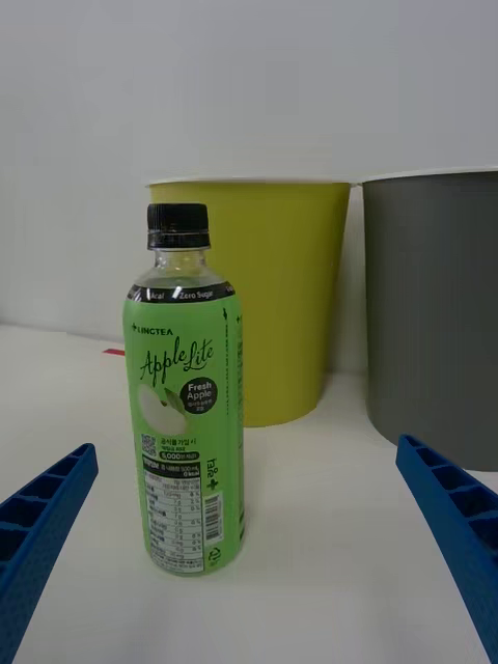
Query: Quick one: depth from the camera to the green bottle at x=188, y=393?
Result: 0.199 meters
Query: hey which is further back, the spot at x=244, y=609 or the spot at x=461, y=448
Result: the spot at x=461, y=448
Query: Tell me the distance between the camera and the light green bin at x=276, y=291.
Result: 0.350 meters
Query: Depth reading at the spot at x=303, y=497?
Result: 0.301 meters
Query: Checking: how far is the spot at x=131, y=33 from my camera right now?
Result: 0.487 meters
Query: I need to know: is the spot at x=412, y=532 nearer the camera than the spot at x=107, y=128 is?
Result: yes
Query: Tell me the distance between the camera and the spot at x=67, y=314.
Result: 0.685 meters
